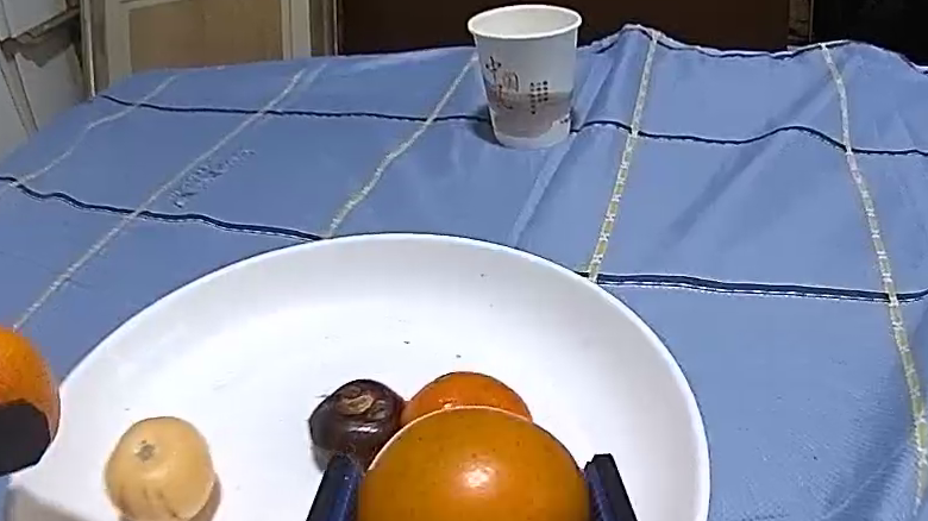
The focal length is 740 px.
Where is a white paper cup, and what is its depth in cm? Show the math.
Position in the image: (526, 46)
Edges: (482, 76), (574, 76)
Size in pixels = 574 - 482 = 92 px
True size ≈ 5.9 cm
Distance = focal length * true size / size in pixels = 740 * 5.9 / 92 = 47.5 cm
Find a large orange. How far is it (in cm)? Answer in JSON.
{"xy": [472, 508], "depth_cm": 10.0}
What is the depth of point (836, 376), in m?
0.291
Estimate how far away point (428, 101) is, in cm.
55.9
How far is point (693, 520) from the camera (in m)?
0.206
